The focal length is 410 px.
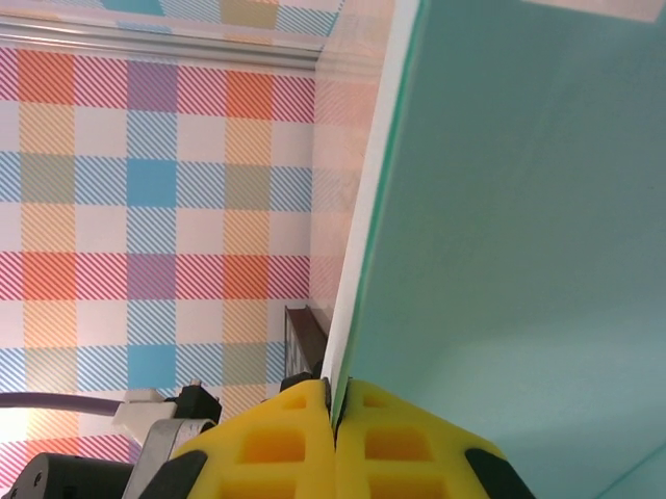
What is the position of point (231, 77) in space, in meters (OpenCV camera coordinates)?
(-0.181, -0.326, 0.764)

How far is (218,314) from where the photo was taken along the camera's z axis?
2.592ft

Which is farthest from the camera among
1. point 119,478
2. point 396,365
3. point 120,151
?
point 120,151

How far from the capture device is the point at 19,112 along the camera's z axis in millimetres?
697

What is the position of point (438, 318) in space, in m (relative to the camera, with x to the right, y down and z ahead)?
(0.030, 0.019, 0.112)

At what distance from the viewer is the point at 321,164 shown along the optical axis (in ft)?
2.169

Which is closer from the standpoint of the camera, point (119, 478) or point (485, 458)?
point (485, 458)

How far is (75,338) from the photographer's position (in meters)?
0.741

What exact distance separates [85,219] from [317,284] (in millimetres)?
437

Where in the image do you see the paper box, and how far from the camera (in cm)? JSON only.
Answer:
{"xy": [520, 261], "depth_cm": 10.6}

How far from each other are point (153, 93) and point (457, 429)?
0.816m

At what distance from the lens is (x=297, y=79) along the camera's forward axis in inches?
31.00

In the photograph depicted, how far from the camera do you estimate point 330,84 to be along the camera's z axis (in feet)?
1.981

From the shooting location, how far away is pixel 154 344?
77.0 cm

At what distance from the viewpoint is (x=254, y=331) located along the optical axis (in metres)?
0.806

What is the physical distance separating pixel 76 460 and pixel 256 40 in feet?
2.319

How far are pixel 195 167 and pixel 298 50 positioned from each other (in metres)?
0.290

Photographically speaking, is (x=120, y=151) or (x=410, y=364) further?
(x=120, y=151)
